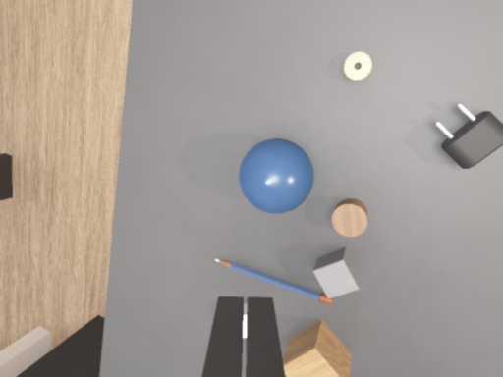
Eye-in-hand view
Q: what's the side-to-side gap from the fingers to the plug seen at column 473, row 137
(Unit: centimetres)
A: 16.6 centimetres right
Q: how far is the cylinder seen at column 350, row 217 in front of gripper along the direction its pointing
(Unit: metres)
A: 0.179 metres
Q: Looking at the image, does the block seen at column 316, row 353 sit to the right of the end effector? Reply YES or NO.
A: YES
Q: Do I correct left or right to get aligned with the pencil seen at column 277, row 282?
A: right
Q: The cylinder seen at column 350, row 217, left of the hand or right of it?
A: right
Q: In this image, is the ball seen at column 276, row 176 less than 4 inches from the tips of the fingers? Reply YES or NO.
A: NO
